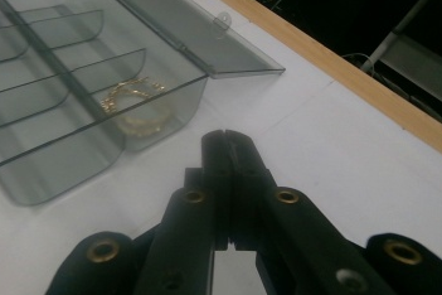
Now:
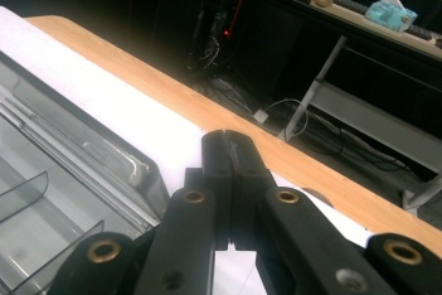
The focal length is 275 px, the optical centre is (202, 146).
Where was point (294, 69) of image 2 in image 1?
[368, 19]
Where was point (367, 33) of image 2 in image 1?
out of view
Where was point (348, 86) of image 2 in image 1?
[432, 42]
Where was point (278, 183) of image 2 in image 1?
[318, 75]
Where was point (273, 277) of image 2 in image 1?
on the gripper
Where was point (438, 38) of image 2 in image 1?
out of view
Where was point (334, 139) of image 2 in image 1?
hidden
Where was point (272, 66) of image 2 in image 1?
[344, 13]
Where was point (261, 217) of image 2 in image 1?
on the gripper
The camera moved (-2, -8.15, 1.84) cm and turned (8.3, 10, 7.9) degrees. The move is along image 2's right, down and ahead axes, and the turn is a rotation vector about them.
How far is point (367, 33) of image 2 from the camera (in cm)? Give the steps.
Match in image 1: out of view, so can't triangulate
Estimated depth ~ 79.5 cm
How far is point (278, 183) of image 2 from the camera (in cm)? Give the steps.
Match in image 1: (318, 75)
Lens distortion: small
With the camera's turn undone = (318, 75) rotated by (-8.3, -10, -7.9) degrees = (255, 108)
Shift in y = 108 - 183 = -75 px
Pixels from centre = 108 - 146 = -38 px
Depth = (focal length * move down - pixels from centre * move ahead) / shift = (275 * (-8.15) - (-38) * 1.84) / (-75) = (-2241.25 - (-69.92)) / (-75) = -2171.33 / (-75) = 29.0 cm
